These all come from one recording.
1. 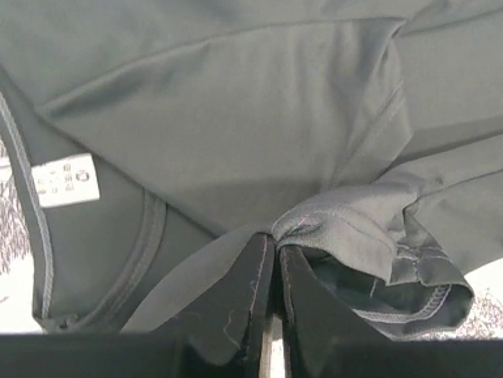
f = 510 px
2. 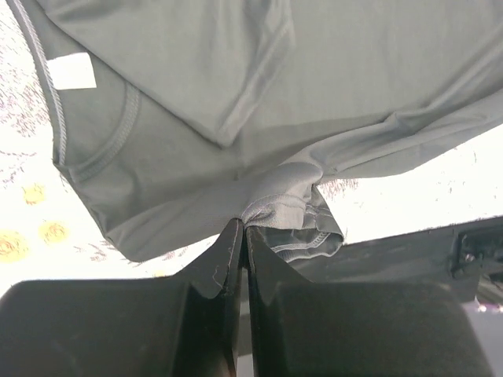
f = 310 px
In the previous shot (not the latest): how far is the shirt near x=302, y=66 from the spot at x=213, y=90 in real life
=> 5.0cm
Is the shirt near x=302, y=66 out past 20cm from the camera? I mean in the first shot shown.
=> yep
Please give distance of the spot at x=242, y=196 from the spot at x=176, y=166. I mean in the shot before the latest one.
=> 3.9cm
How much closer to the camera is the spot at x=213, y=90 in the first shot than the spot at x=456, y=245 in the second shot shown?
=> 13.4cm
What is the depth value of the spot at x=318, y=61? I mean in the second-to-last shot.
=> 27.5cm
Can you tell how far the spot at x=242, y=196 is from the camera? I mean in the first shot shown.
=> 28.6cm
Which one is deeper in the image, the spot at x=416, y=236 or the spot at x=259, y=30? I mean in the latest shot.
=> the spot at x=416, y=236
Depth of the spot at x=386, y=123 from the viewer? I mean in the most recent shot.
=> 31.8cm
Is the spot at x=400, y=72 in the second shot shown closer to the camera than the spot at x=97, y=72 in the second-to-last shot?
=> nope
